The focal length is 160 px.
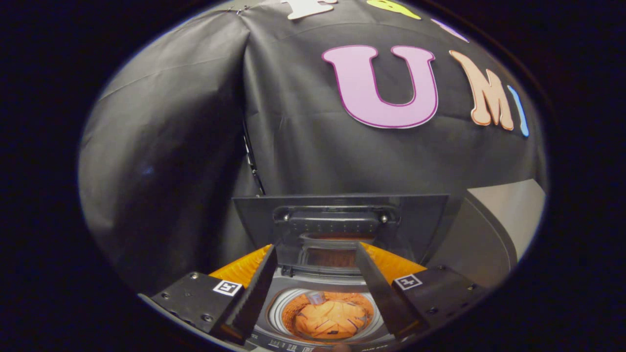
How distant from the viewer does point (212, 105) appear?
26.6 cm

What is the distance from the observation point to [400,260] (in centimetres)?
10.1

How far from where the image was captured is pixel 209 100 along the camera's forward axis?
9.95 inches

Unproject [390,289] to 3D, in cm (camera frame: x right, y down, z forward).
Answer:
(4.3, 7.1, 6.5)

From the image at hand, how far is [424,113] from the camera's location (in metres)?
0.303

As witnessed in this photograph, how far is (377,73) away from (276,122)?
306mm

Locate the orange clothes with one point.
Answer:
(328, 317)

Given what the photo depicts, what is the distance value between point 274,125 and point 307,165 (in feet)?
0.519

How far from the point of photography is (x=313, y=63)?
12.15 inches

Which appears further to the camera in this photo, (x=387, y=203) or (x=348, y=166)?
(x=348, y=166)

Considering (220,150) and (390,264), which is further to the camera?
(220,150)

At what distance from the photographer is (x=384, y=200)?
0.199 m

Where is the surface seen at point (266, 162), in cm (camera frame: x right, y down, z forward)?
(-13.8, -6.2, 42.2)

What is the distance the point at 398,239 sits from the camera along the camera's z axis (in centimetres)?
22.0

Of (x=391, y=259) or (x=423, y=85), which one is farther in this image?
(x=423, y=85)

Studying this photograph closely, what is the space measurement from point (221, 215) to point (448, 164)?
2.117 ft

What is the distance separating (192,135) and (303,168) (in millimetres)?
310

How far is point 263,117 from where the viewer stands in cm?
36.5

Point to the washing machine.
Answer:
(313, 338)
